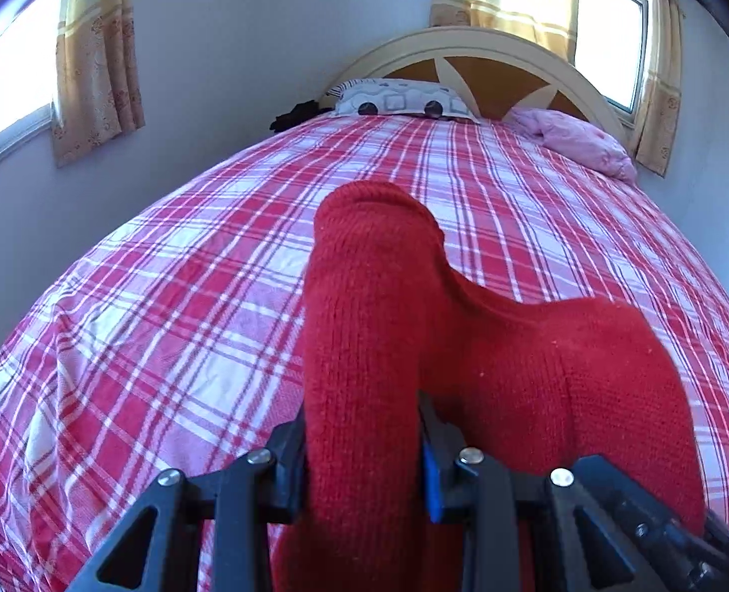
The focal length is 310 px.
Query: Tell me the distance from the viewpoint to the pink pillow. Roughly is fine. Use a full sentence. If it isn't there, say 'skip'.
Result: In camera coordinates, the pink pillow has a depth of 92 centimeters.
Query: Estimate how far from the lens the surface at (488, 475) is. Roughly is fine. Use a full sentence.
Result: The photo places the surface at (488, 475) at a depth of 7 centimeters.
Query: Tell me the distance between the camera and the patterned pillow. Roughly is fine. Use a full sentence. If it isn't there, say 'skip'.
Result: In camera coordinates, the patterned pillow has a depth of 106 centimeters.
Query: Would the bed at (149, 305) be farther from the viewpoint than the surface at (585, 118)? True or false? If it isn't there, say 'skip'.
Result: false
